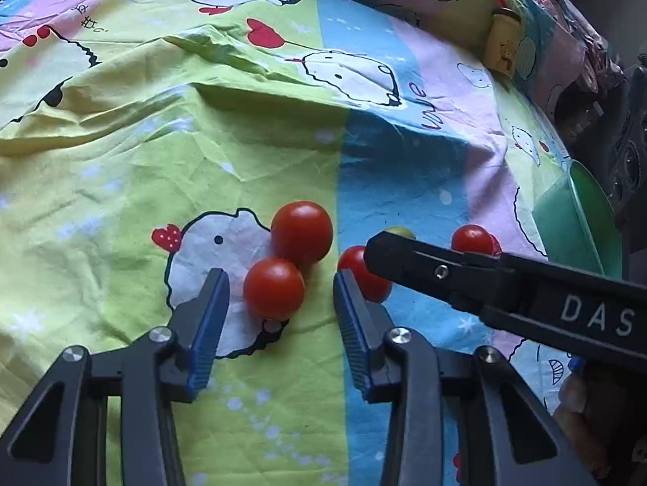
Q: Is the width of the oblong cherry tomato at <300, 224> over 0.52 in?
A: yes
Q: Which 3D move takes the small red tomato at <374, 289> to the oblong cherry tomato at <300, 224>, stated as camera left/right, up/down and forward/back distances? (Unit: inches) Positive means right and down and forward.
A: -1.5, -1.3, 0.1
